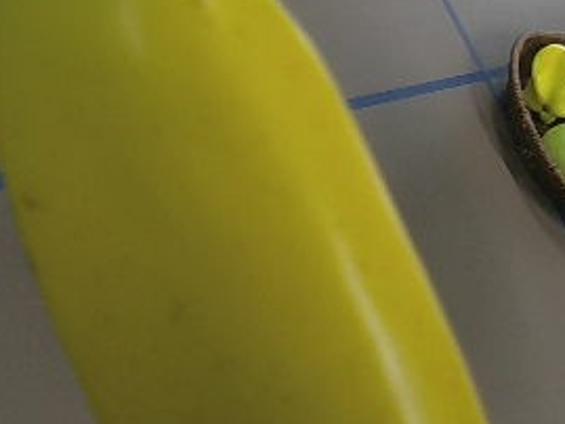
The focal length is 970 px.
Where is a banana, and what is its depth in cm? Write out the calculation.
Location: (263, 353)
Edges: (57, 335), (386, 189)
Size in the image = sqrt((386 - 57)**2 + (335 - 189)**2) = 360 px
Real size ~ 4.5 cm
Distance = focal length * real size / size in the image = 970 * 4.5 / 360 = 12.1 cm
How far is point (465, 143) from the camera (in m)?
0.828
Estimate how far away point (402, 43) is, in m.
0.832
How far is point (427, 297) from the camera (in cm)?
12.7
